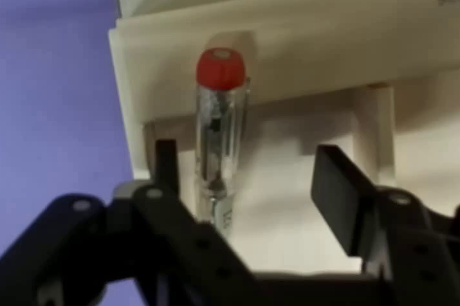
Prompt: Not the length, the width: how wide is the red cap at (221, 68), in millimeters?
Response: From the image, the width of the red cap at (221, 68) is estimated at 15 millimeters.

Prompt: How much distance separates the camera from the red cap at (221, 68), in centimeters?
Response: The z-distance from the camera to the red cap at (221, 68) is 14.9 centimeters.

